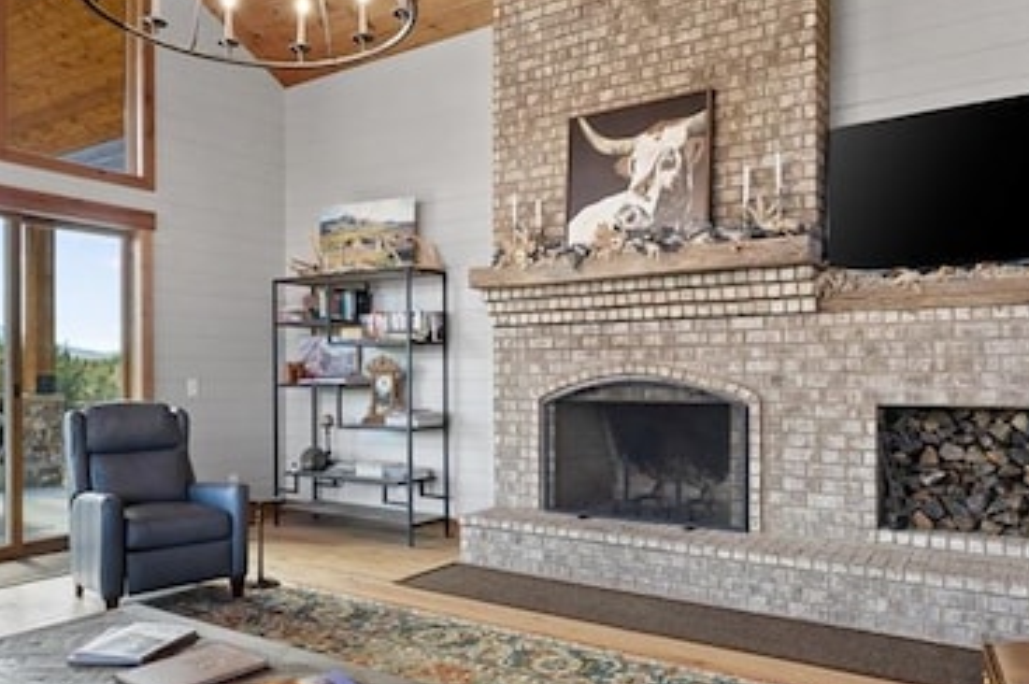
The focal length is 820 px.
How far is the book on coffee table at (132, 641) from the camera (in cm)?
223.0
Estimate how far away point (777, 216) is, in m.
4.227
